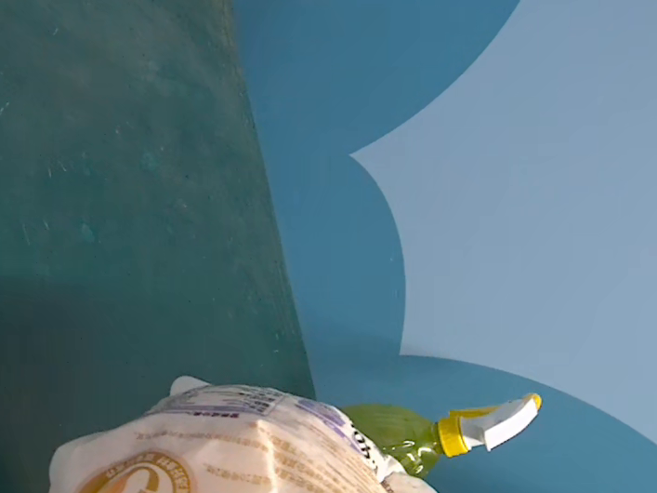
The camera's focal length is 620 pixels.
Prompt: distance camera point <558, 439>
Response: The camera is 67.1 centimeters from point <558, 439>.

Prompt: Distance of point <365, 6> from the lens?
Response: 75.1 centimeters.

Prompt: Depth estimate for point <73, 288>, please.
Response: The depth is 36.5 centimeters.

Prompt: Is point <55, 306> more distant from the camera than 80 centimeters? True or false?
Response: false

